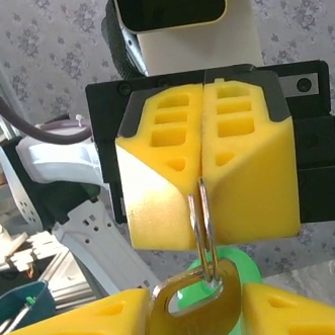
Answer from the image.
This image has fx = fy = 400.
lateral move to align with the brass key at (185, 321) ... Left: 0.1 inches
